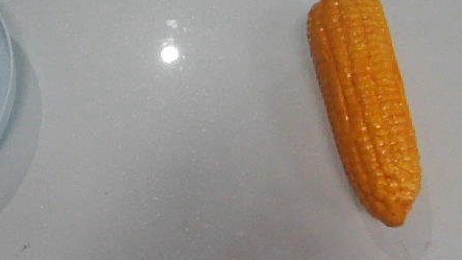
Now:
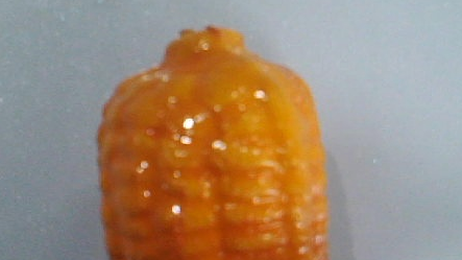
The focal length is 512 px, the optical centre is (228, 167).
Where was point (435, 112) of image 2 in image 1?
[434, 30]
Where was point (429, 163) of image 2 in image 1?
[434, 48]
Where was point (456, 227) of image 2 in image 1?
[449, 73]
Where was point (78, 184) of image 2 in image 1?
[287, 58]
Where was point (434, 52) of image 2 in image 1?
[431, 9]
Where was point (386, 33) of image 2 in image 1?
[411, 4]
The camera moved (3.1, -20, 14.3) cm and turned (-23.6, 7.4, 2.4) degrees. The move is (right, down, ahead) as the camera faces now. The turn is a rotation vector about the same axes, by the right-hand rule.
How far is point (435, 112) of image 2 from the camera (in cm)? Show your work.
Match in image 1: (434, 30)
Lens distortion: small
Without the rotation = (434, 30) rotated by (23.6, -7.4, -2.4) degrees = (386, -237)
Parallax in y = -237 − 112 = -349 px
Pixels from centre = -237 − 167 = -404 px
Depth = (focal length × move down − pixels from centre × move ahead) / parallax = (512 × (-20) − (-404) × 14.3) / (-349) = (-10240 − (-5777.2)) / (-349) = -4462.8 / (-349) = 12.8 cm
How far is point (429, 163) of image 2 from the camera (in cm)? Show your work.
Match in image 1: (434, 48)
Lens distortion: small
Without the rotation = (434, 48) rotated by (23.6, -7.4, -2.4) degrees = (383, -211)
Parallax in y = -211 − 163 = -374 px
Pixels from centre = -211 − 167 = -378 px
Depth = (focal length × move down − pixels from centre × move ahead) / parallax = (512 × (-20) − (-378) × 14.3) / (-374) = (-10240 − (-5405.4)) / (-374) = -4834.6 / (-374) = 12.9 cm
